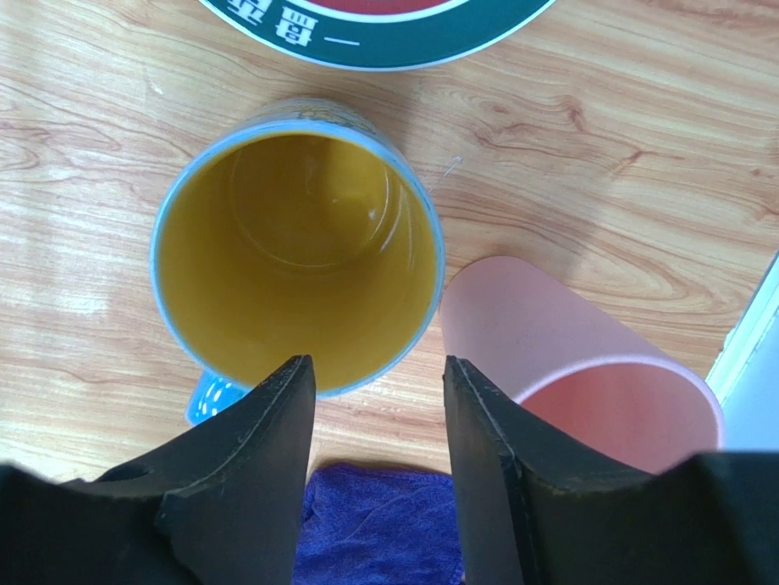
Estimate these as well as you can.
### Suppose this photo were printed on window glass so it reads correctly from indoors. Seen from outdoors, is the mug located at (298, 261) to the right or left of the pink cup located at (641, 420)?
Right

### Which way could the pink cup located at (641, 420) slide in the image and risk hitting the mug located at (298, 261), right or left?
Left

